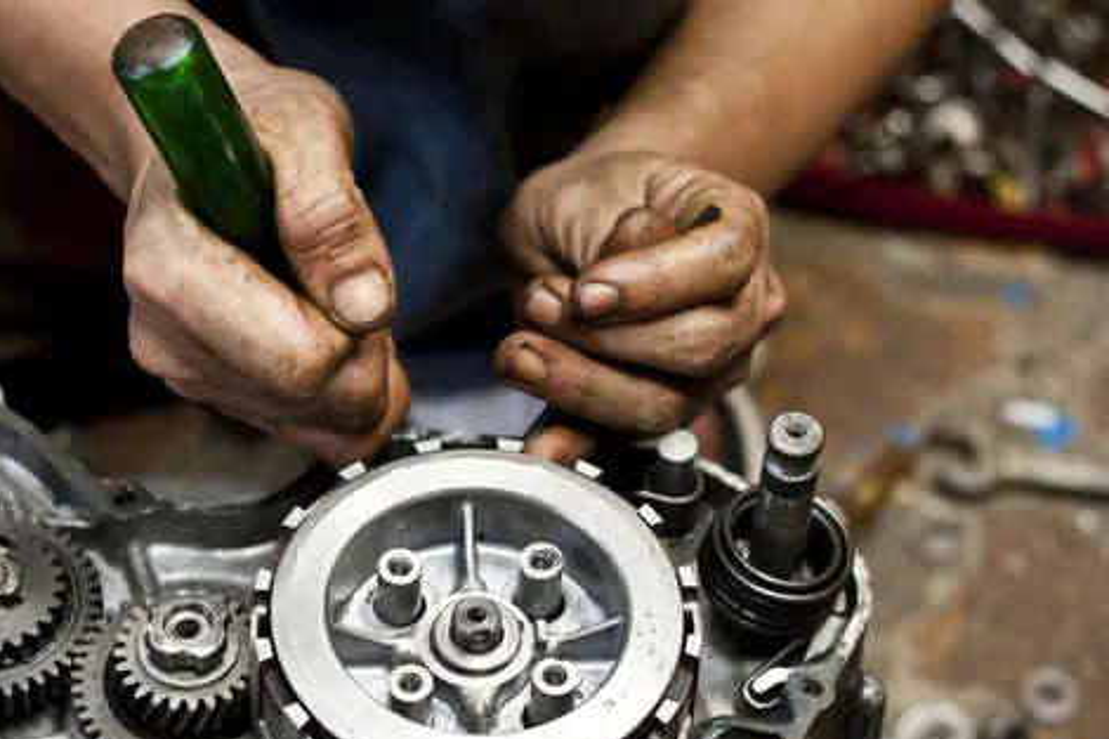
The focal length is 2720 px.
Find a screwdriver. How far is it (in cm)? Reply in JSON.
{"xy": [201, 133], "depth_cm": 69.3}
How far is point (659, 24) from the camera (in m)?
0.969
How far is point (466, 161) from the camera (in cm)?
98.1
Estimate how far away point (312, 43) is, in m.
0.962
